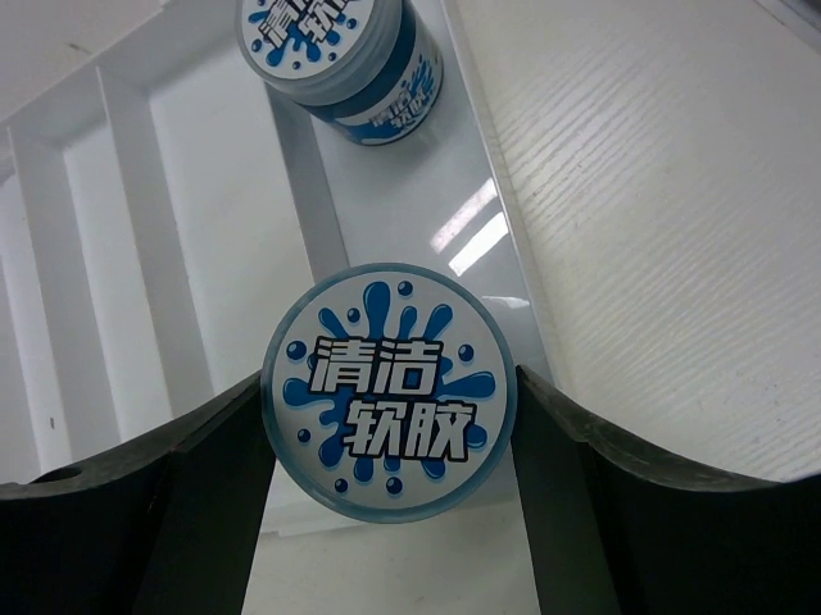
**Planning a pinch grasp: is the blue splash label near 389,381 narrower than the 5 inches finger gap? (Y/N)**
Y.

